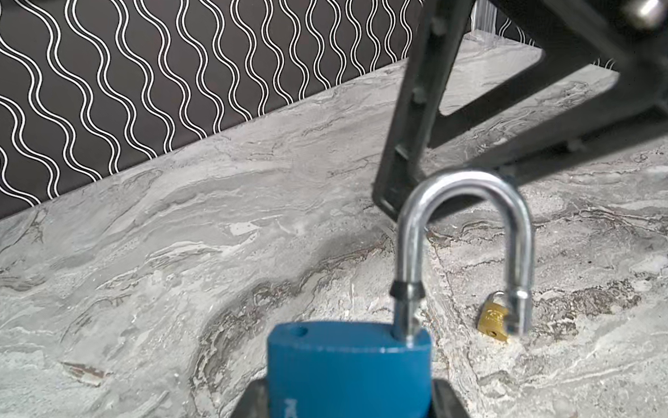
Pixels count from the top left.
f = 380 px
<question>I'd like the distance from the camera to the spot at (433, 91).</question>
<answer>Roughly 3.5 in.</answer>
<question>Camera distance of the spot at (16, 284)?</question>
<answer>Roughly 17.1 in.</answer>
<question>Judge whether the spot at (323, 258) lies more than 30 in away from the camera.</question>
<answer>No.</answer>
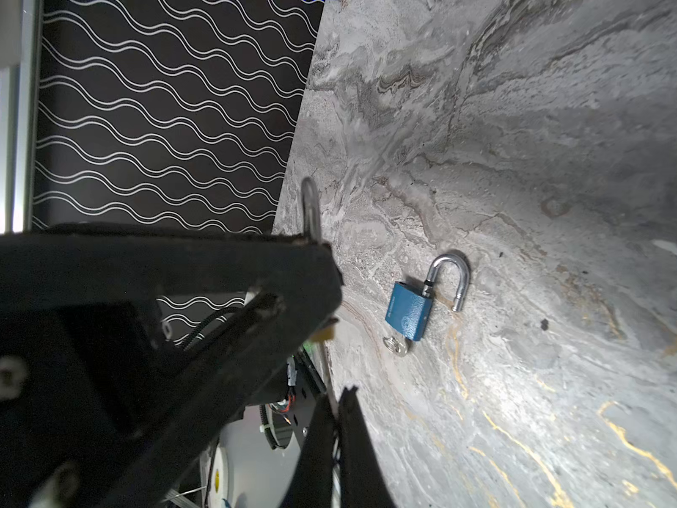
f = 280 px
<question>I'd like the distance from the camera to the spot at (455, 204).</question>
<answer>Roughly 8.7 in.</answer>
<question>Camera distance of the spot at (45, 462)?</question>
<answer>Roughly 2.0 in.</answer>
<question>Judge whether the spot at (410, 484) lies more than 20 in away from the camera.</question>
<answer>No.</answer>
